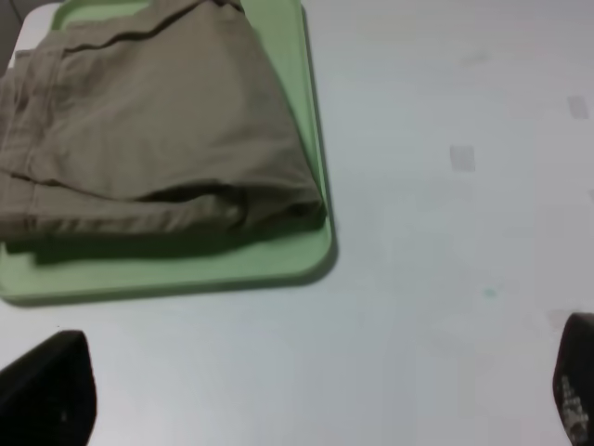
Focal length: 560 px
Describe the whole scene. A light green tray with rounded corners sits at the upper left of a white surface, with a folded brownish-grey piece of fabric on it. The rest of the surface is mostly empty, apart from a few faint grey marks on the right. Two dark gripper fingers show at the bottom left and right edges.
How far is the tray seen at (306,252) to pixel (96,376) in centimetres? Roughly 17cm.
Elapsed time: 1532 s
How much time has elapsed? 1532 seconds
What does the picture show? A folded brownish-grey cloth lies on a light green tray on a white surface, with dark gripper tips at the lower corners.
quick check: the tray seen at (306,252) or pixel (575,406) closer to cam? Pixel (575,406).
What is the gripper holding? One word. Nothing
